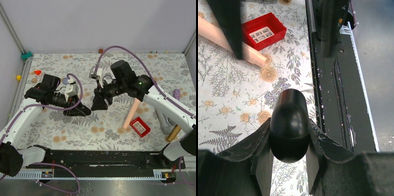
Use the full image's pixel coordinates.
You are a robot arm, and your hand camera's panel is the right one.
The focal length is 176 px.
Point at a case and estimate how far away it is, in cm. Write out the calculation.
Pixel: (289, 118)
Opposite edges: (270, 125), (308, 125)
Span in the image = 308 − 270 = 38 px
True span ≈ 2.3 cm
Depth = focal length × true span ÷ span in the image = 176 × 2.3 ÷ 38 = 10.7 cm
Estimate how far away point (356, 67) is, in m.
0.479
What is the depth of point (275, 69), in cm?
42.0
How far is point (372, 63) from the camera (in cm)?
50.0
